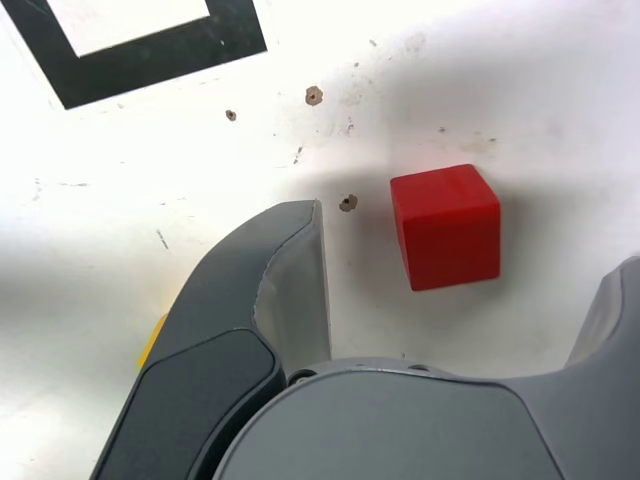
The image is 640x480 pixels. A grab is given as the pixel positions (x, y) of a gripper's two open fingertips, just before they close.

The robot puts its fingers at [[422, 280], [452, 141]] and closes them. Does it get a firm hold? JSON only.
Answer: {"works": true}

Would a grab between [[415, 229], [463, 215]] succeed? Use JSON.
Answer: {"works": false, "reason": "too_narrow"}

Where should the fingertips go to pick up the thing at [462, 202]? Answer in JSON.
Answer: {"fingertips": [[373, 233], [507, 208]]}

